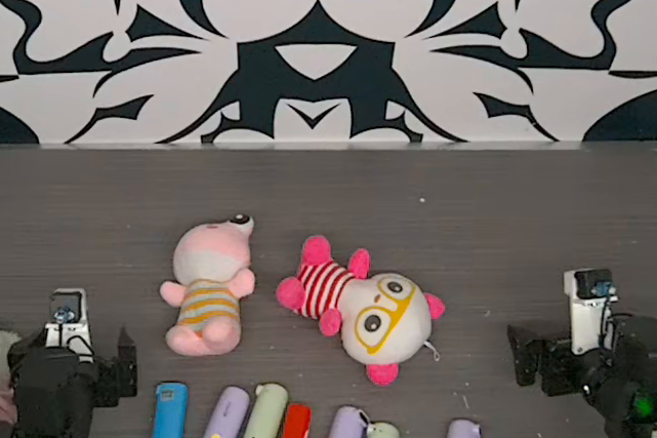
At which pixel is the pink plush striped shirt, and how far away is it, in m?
(215, 270), 0.995 m
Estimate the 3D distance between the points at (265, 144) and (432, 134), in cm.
26.9
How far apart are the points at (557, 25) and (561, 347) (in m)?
0.500
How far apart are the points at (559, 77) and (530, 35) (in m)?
0.096
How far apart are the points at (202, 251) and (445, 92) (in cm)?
47.2
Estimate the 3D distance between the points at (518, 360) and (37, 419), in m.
0.518
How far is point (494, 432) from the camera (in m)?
0.939
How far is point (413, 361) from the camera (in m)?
0.965
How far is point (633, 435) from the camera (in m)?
0.723
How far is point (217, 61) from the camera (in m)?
1.145
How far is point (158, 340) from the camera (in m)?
0.960
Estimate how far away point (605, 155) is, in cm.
124.5
